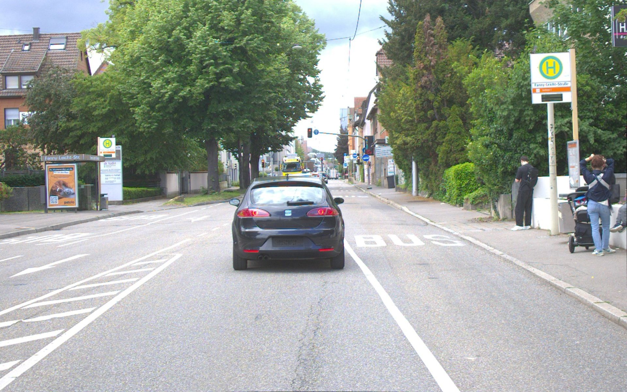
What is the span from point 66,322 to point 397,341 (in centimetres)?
340

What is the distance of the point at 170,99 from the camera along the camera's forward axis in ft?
225

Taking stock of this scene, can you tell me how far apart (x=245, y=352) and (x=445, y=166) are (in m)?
39.6

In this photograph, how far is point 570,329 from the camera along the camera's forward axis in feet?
33.8

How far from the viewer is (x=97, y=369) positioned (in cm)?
822

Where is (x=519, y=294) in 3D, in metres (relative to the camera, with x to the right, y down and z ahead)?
(2.46, 1.21, 13.25)

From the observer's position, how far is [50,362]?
858 centimetres

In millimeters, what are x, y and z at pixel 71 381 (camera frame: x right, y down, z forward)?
(-1650, 1293, 7684)

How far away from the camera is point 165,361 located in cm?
848

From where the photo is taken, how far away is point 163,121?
224 feet

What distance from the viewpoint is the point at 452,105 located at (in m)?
46.8

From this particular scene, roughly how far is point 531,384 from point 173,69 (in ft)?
201

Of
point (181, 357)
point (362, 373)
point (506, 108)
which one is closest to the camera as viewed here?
point (362, 373)

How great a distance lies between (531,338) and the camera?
31.8ft

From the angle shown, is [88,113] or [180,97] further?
[88,113]

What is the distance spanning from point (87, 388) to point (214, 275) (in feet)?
26.8

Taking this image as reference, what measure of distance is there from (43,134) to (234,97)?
48.4 ft

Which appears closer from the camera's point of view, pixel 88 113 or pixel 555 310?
pixel 555 310

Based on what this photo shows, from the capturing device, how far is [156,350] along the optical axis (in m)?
9.01

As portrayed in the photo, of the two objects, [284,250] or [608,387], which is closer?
[608,387]

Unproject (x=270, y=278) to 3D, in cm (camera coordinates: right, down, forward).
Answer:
(-55, 115, 1513)

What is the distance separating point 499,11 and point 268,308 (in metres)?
52.1

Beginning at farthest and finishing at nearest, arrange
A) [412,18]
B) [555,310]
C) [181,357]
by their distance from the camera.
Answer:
1. [412,18]
2. [555,310]
3. [181,357]
